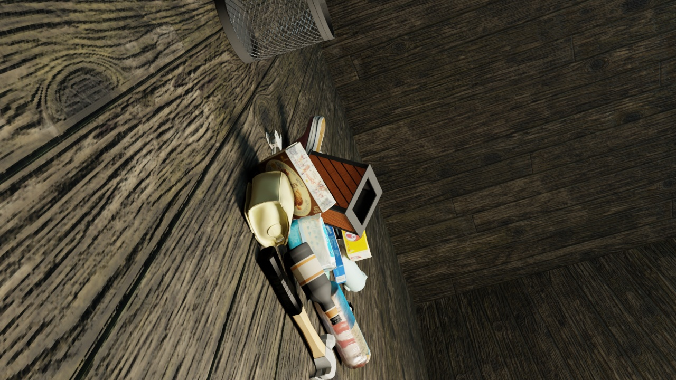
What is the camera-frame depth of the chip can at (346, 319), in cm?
118.3
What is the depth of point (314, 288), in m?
0.99
